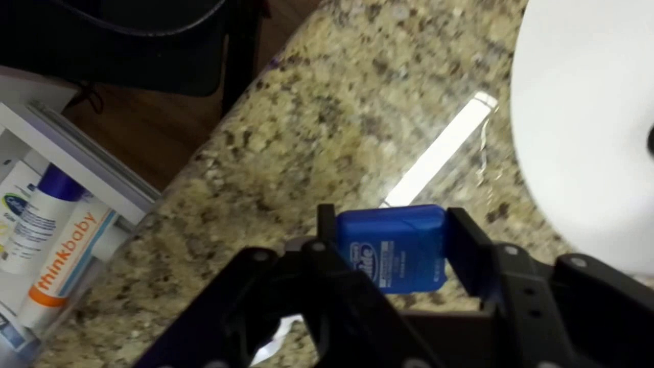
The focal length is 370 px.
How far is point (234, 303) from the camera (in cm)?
9.5
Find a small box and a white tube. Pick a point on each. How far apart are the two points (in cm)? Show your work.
Small box: pixel (19, 183), depth ≈ 38.3 cm
White tube: pixel (94, 217), depth ≈ 37.5 cm
Difference across the image ≈ 8.9 cm
Depth difference = 38.3 − 37.5 = 0.8 cm
Total distance = √(difference across the image² + depth difference²) = √(8.9² + 0.8²) = 8.9 cm
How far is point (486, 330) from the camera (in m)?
0.091
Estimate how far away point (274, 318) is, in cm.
11.6
